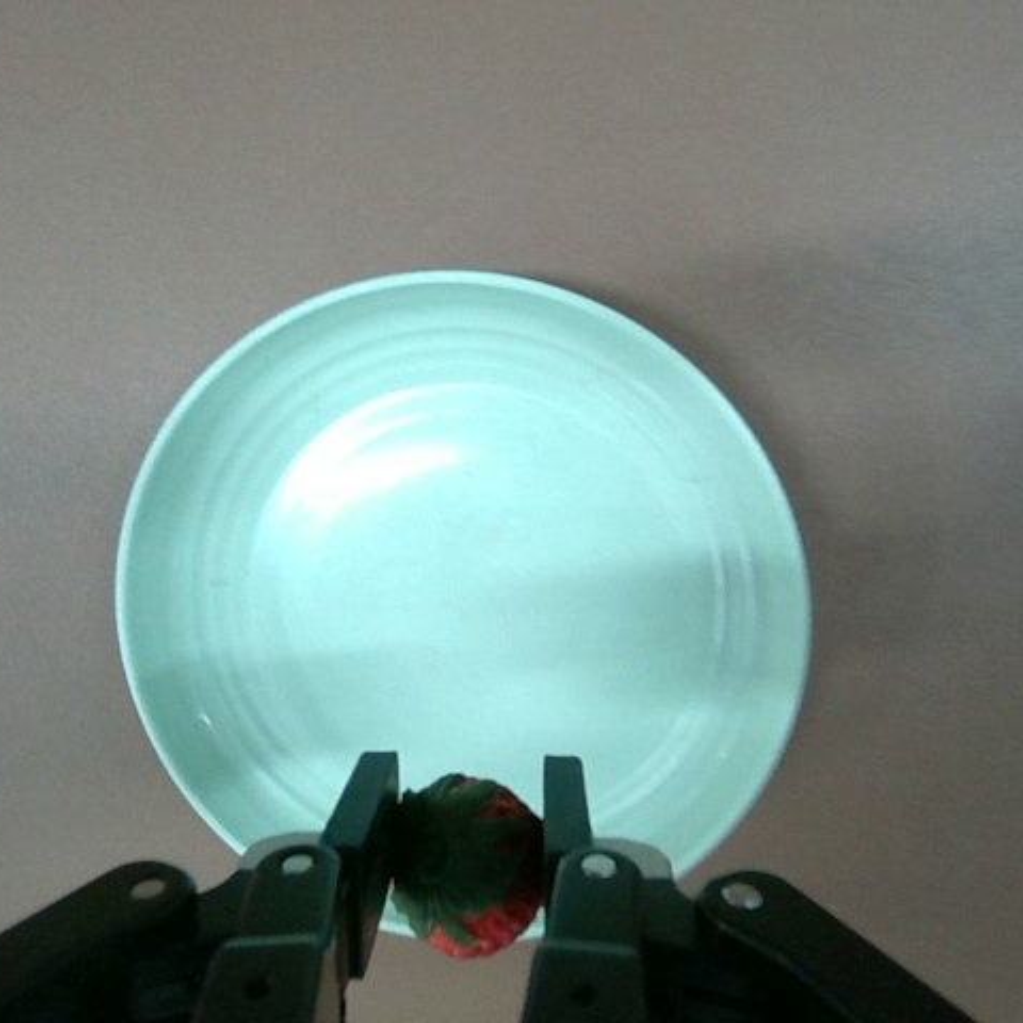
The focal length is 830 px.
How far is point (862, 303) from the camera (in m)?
0.235
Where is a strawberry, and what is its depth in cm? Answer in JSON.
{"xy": [467, 840], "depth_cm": 14.3}
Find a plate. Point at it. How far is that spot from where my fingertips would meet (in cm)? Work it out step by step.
Where the fingertips would meet: pixel (468, 833), depth ≈ 16.4 cm
Plate: pixel (450, 523), depth ≈ 25.1 cm
Forward = object depth - fingertip depth = 25.1 - 16.4 = 8.7 cm
Right of the fingertips ≈ -1.1 cm
Down from the fingertips ≈ -6.2 cm
Distance = √(forward² + right² + down²) = √(8.7² + (-1.1)² + (-6.2)²) = 10.7 cm
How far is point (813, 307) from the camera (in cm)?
23.7
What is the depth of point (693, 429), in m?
0.227
